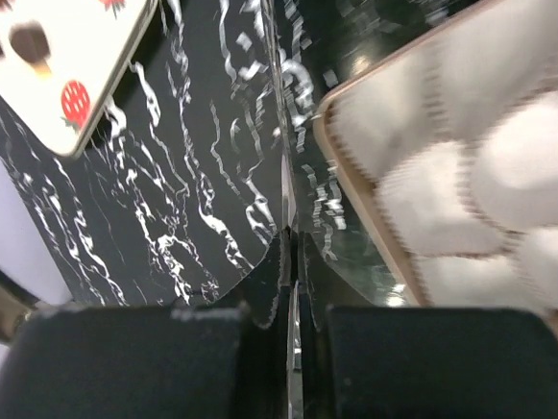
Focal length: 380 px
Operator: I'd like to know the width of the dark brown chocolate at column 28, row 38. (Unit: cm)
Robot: Roughly 3.1 centimetres.
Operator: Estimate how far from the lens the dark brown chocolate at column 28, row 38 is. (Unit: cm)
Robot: About 33.1 centimetres from the camera.
